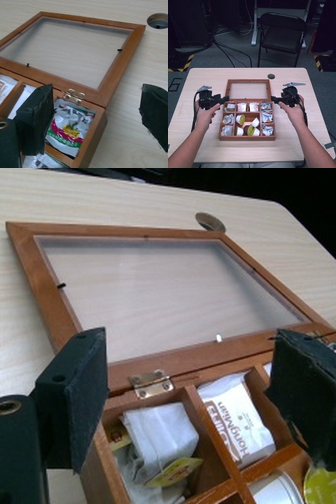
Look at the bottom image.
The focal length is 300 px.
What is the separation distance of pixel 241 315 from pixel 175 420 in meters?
0.190

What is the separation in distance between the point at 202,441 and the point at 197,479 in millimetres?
24

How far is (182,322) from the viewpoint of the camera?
29.3 cm

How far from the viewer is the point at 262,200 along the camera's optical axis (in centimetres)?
57.5

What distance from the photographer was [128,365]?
18.4 cm

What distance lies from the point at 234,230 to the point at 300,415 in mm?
421

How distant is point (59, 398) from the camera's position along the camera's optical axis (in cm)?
6.8

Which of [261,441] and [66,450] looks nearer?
[66,450]

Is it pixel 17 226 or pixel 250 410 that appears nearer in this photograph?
pixel 250 410

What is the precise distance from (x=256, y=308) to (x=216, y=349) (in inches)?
6.26

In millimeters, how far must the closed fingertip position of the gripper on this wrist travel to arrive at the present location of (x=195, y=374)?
83

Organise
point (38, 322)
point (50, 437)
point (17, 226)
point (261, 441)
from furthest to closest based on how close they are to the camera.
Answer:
point (17, 226) > point (38, 322) > point (261, 441) > point (50, 437)

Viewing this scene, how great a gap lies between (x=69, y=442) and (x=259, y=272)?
12.49 inches

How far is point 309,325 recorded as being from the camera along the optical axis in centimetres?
29.0

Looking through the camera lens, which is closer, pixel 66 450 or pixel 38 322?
pixel 66 450

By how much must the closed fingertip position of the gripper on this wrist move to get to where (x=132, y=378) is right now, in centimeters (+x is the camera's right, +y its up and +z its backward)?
(-2.9, -1.7, -6.3)

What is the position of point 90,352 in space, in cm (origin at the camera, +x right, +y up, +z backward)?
(-2.1, -0.4, -8.2)

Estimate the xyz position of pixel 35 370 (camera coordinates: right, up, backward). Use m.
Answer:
(-0.091, -0.024, -0.208)

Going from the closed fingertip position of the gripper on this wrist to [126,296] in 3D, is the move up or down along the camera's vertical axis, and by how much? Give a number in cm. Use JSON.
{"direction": "up", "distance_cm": 4.5}

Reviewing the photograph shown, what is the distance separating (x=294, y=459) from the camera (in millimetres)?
195

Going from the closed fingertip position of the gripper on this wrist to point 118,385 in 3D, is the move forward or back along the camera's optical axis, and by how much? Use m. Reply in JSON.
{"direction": "forward", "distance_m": 0.057}

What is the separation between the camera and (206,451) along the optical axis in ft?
0.568

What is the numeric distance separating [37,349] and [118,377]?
0.079 meters

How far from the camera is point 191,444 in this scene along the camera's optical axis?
171mm

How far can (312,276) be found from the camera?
18.53 inches

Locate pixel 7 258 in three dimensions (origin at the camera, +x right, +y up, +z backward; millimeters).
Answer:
(-136, 66, -255)

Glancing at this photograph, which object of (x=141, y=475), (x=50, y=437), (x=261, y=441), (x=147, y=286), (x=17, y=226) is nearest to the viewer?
(x=50, y=437)
